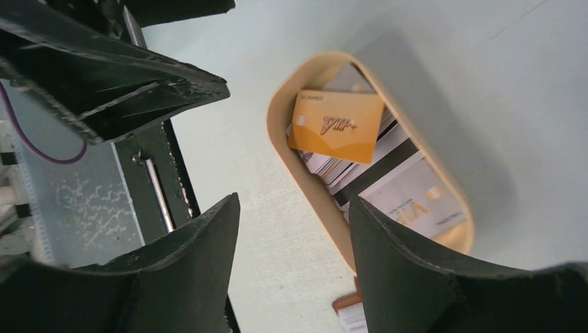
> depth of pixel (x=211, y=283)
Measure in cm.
9.9cm or so.
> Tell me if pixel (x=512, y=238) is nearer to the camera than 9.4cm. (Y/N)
N.
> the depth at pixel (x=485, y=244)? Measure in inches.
Depth: 8.9in.
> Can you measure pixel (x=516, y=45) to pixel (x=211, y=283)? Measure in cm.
Roughly 24.1cm.
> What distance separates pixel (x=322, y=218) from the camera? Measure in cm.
It's 24.9cm away.
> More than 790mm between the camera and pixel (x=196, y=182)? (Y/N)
N.
